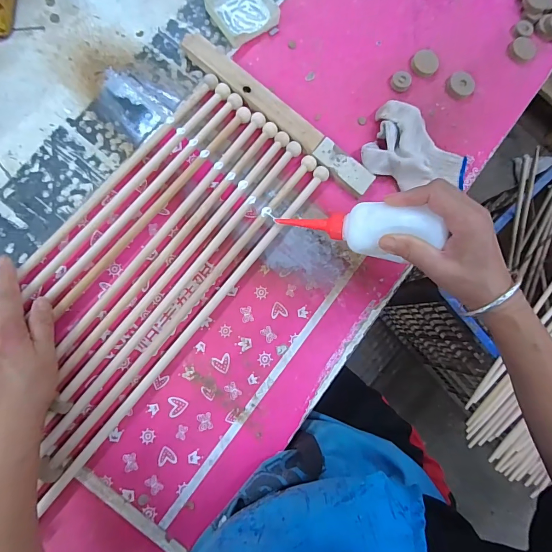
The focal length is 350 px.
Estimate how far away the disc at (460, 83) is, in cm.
47.9
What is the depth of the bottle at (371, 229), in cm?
37.7
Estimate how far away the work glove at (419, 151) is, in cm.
44.8
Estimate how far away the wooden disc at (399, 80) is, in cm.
47.3
